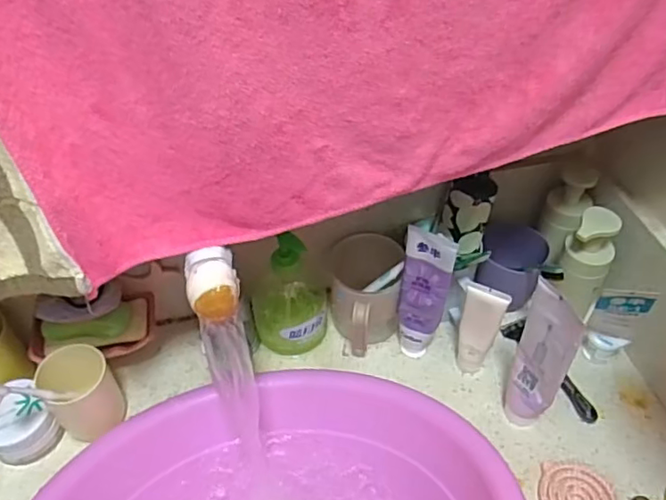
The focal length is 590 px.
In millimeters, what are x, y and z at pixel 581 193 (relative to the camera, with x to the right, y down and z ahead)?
(288, -65, 684)

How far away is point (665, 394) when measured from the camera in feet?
2.079

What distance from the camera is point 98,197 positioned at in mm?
433

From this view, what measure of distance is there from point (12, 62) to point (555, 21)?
349mm

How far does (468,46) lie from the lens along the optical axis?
0.402 meters

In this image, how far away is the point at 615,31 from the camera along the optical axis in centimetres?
42.0

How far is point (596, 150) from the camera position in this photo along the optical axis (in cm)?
70.4

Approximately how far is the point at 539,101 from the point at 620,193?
0.271 meters

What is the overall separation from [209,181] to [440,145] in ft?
0.583

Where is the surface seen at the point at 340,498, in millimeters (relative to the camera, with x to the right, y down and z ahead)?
(7, 256, 609)

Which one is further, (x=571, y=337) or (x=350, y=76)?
(x=571, y=337)

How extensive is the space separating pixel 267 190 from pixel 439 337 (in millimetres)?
353

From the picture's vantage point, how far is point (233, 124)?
391mm

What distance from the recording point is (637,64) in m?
0.464

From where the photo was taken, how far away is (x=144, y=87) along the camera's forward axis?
1.251ft

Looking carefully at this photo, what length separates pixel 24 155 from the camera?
0.364 meters

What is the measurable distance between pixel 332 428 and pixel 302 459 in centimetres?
4.5

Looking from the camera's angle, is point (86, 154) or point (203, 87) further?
point (86, 154)

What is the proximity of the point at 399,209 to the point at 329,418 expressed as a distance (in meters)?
0.256

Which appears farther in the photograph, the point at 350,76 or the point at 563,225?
the point at 563,225

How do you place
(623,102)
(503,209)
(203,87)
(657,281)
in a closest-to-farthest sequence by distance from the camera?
(203,87) → (623,102) → (657,281) → (503,209)

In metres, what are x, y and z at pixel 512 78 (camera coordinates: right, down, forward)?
(0.130, -0.124, 0.429)

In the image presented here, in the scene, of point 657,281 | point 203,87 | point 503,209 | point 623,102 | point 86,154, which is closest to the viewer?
point 203,87
